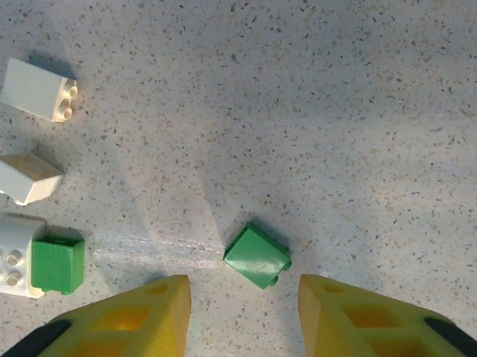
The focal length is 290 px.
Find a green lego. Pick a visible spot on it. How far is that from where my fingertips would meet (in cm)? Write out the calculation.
Where the fingertips would meet: pixel (243, 289), depth ≈ 9.3 cm
Green lego: pixel (257, 255), depth ≈ 20.8 cm
Ahead = object depth - fingertip depth = 20.8 - 9.3 = 11.5 cm
Right of the fingertips ≈ 1.1 cm
Down from the fingertips ≈ 1.8 cm
Straight-line distance = √(ahead² + right² + down²) = √(11.5² + 1.1² + 1.8²) = 11.7 cm
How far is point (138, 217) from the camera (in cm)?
22.3
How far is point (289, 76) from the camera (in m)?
0.200
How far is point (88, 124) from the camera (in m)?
0.213
